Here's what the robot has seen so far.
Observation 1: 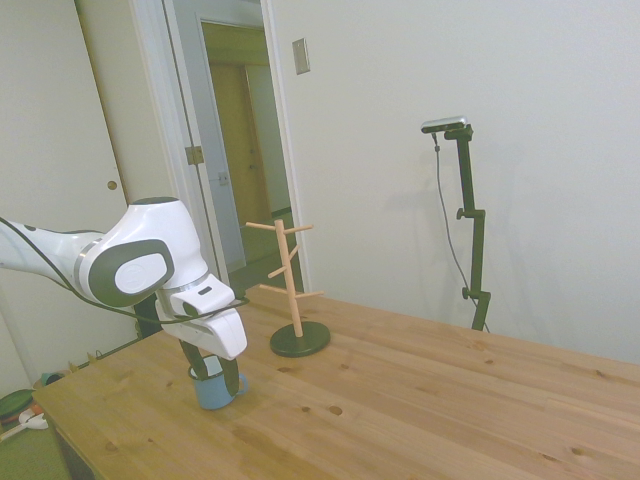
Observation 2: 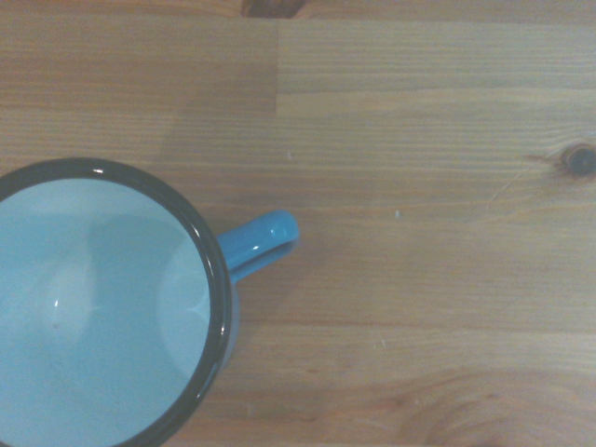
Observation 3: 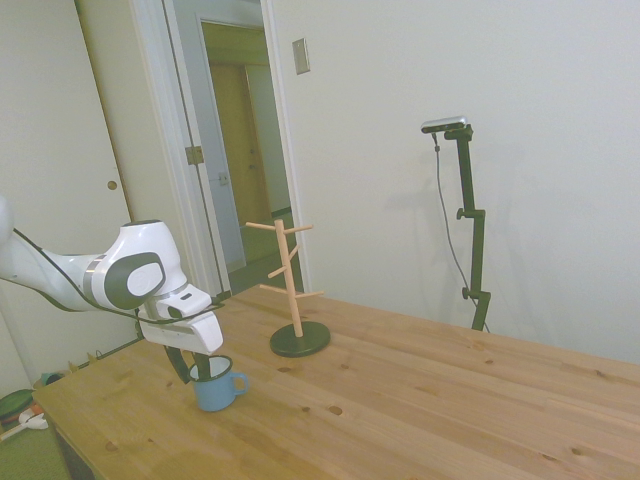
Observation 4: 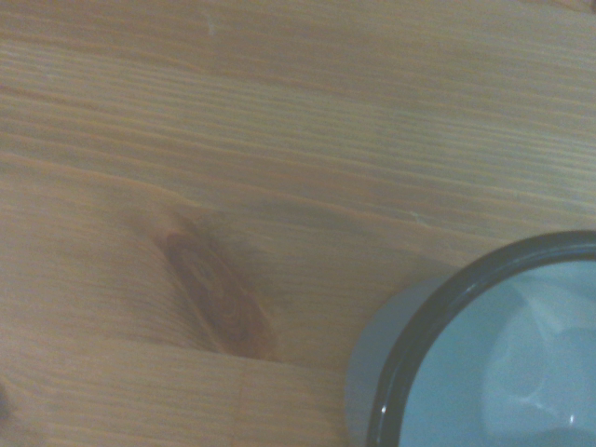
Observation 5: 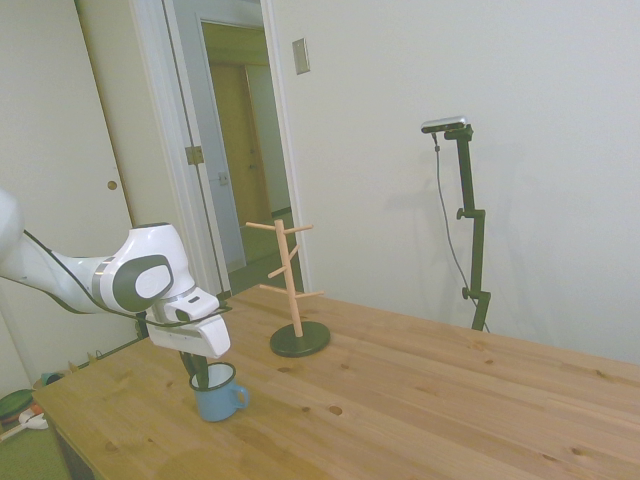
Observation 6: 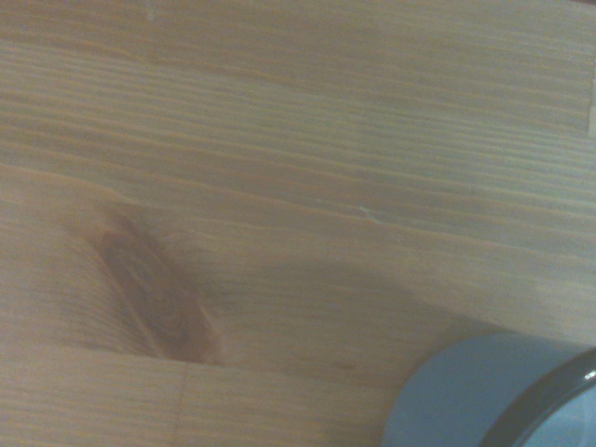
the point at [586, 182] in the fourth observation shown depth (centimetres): 20
